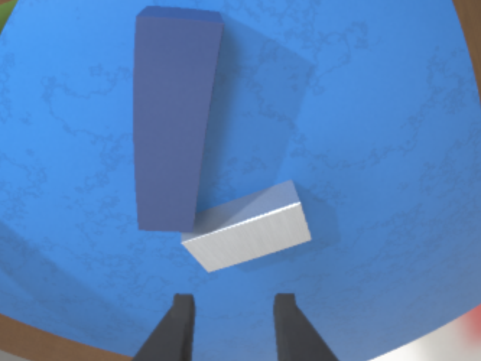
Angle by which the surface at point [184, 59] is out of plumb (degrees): 90°
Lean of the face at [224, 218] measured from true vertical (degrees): 0°
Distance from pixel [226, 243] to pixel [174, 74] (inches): 8.6 in
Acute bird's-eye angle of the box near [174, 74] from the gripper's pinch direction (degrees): 80°
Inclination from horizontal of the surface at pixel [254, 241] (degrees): 0°
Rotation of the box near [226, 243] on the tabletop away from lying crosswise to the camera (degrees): 20°
